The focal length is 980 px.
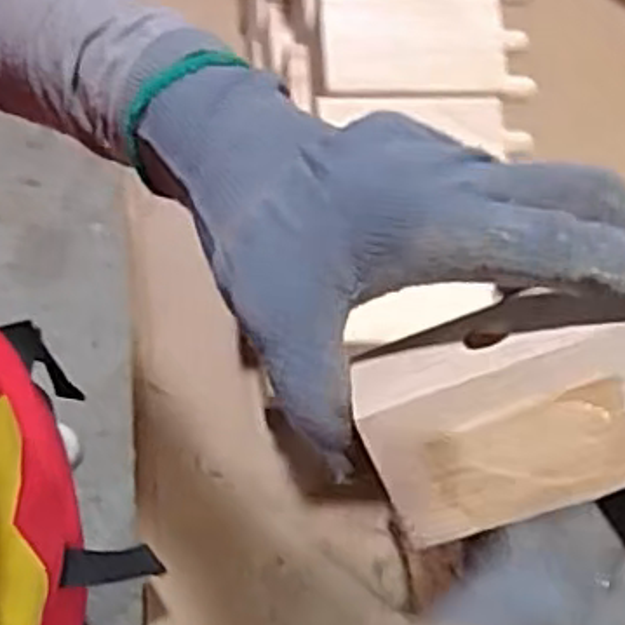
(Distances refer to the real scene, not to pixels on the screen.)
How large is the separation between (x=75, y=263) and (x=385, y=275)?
3.954 ft

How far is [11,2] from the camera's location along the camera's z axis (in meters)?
0.34

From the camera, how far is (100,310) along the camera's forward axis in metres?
1.40

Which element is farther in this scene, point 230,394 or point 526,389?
point 230,394

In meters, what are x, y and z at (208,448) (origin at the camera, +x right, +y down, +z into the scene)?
(-0.063, 0.082, 0.582)

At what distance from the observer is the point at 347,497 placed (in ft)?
1.92

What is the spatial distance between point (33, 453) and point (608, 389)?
0.28 meters

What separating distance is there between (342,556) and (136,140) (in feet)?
1.11

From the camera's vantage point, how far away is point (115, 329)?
1.39 m

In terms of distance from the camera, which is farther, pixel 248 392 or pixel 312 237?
pixel 248 392

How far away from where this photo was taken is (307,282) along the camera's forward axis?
27.6cm

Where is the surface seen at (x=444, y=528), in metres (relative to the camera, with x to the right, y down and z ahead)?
(0.038, 0.063, 0.289)

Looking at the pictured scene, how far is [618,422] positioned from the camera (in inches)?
10.80

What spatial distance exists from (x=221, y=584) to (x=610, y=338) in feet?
1.19

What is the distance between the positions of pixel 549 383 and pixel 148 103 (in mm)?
146

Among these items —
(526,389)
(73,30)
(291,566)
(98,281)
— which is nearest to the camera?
(526,389)

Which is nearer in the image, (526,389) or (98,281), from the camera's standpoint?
(526,389)

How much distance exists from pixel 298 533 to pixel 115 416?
87.2cm

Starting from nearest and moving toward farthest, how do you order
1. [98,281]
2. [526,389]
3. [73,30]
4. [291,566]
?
[526,389]
[73,30]
[291,566]
[98,281]

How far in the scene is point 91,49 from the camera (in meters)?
0.32

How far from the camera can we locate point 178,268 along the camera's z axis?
0.61 m

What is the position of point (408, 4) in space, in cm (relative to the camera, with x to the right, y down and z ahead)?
(4.2, -14.0, 45.9)

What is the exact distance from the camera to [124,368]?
1.39 metres
